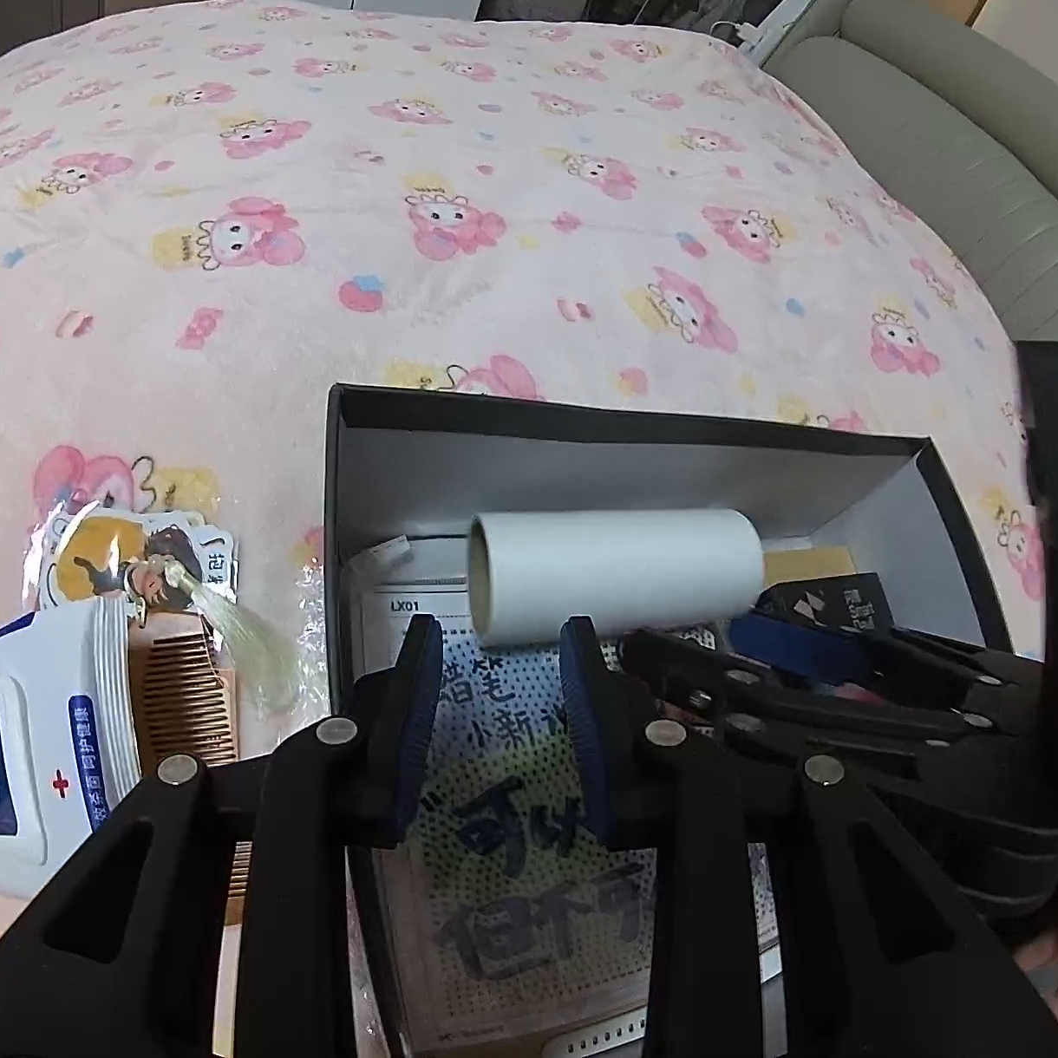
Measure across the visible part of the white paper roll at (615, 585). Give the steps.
Physical size ≈ 3.9 cm
Edge pixels: (614, 512), (617, 634)
Apparent size = √((617 - 614)² + (634 - 512)²) = 122 px
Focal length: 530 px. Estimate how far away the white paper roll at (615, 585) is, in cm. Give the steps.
Depth = focal length · physical size / apparent size = 530 · 3.9 / 122 = 16.9 cm
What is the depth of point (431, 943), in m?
0.122
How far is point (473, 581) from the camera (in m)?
0.177
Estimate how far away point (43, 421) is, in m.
0.186
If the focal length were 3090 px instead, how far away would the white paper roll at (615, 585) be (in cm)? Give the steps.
Depth = focal length · physical size / apparent size = 3090 · 3.9 / 122 = 98.8 cm
